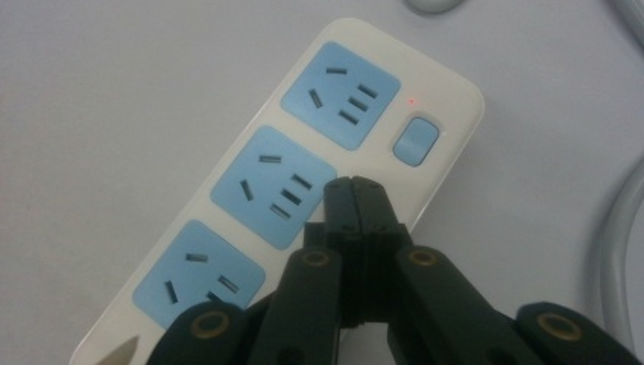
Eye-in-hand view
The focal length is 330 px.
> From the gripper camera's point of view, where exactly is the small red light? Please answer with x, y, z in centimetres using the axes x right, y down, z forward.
(3.3, -2.9, 12.0)
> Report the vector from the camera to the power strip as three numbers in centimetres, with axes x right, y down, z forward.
(-1.1, 0.0, 11.5)
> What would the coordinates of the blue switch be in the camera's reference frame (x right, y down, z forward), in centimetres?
(3.4, -1.5, 11.7)
